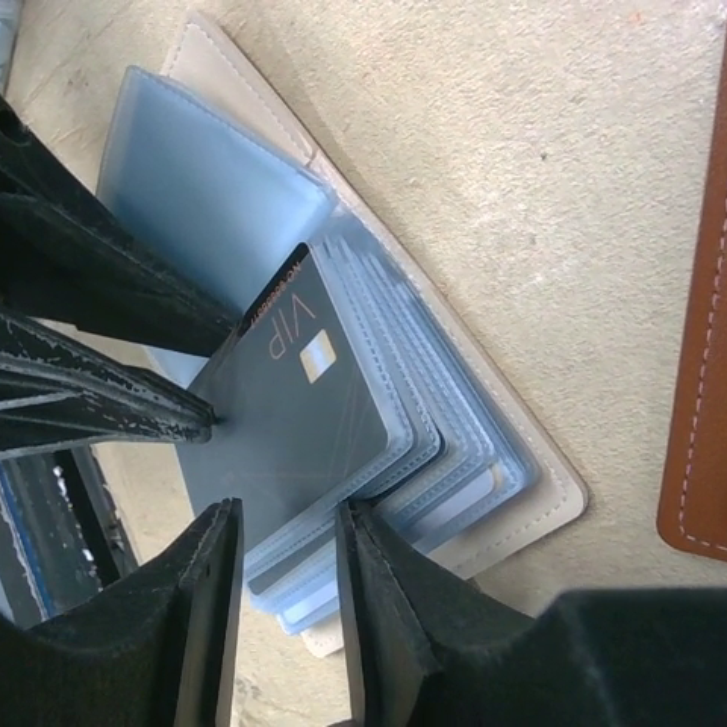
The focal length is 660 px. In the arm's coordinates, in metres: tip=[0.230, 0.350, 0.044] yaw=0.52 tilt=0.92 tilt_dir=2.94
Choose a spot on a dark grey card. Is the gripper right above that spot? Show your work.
Dark grey card: pixel (302, 432)
Where the gripper would land: (318, 519)
Offset right in the picture ≈ -0.006 m
Offset up in the picture ≈ 0.020 m
Picture right, in the arm's axes = (cos(yaw), sin(yaw)) = (cos(0.52), sin(0.52)) = (0.868, 0.497)
Picture up, in the arm's axes = (-sin(yaw), cos(yaw)) = (-0.497, 0.868)
Move = offset right · picture right + offset up · picture up = -0.006 · (0.868, 0.497) + 0.020 · (-0.497, 0.868) = (-0.015, 0.014) m
New position = tip + move = (0.230, 0.350) + (-0.015, 0.014) = (0.215, 0.364) m
Length of the move = √((-0.015)² + 0.014²) = 0.021 m
Lined up (within 0.02 m)? 0.021 ≥ 0.02, so no
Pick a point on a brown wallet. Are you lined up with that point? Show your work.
Brown wallet: pixel (717, 382)
Where the gripper would land: (318, 519)
Offset right in the picture ≈ 0.075 m
Offset up in the picture ≈ 0.040 m
Picture right, in the arm's axes = (cos(yaw), sin(yaw)) = (cos(0.52), sin(0.52)) = (0.868, 0.497)
Picture up, in the arm's axes = (-sin(yaw), cos(yaw)) = (-0.497, 0.868)
Move = offset right · picture right + offset up · picture up = 0.075 · (0.868, 0.497) + 0.040 · (-0.497, 0.868) = (0.045, 0.072) m
New position = tip + move = (0.230, 0.350) + (0.045, 0.072) = (0.275, 0.422) m
Length of the move = √(0.045² + 0.072²) = 0.085 m
Lined up (within 0.02 m)? 0.085 ≥ 0.02, so no
